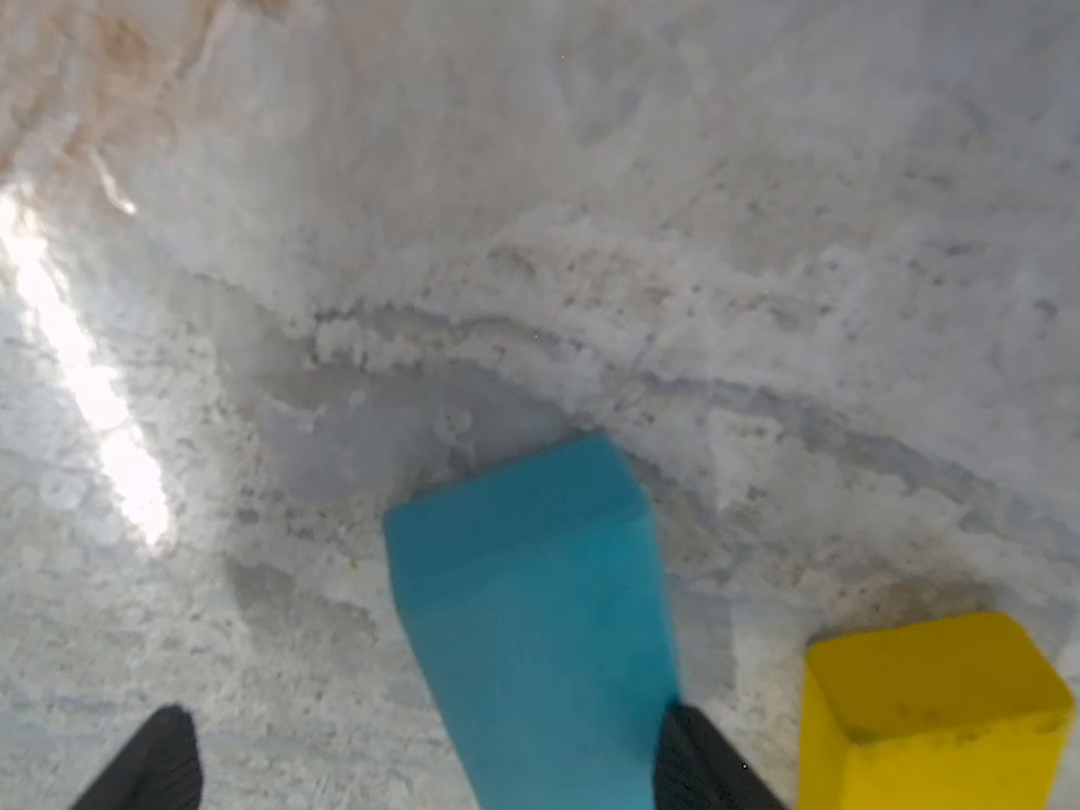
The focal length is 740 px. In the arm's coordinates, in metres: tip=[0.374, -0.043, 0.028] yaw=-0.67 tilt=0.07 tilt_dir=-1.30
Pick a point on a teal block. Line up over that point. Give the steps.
Teal block: pixel (535, 649)
Where the gripper would land: (432, 731)
Gap right in the image ≈ 0.011 m
Gap up in the image ≈ 0.019 m
Image right, in the arm's axes = (cos(yaw), sin(yaw)) = (cos(-0.67), sin(-0.67)) = (0.784, -0.621)
Image up, in the arm's axes = (-sin(yaw), cos(yaw)) = (0.621, 0.784)
Move = gap right · image right + gap up · image up = 0.011 · (0.784, -0.621) + 0.019 · (0.621, 0.784) = (0.020, 0.008) m
New position = tip + move = (0.374, -0.043) + (0.020, 0.008) = (0.394, -0.035) m
Distance to move = √(0.020² + 0.008²) = 0.022 m
Lined up to begin with (within 0.02 m)? 0.022 ≥ 0.02, so no
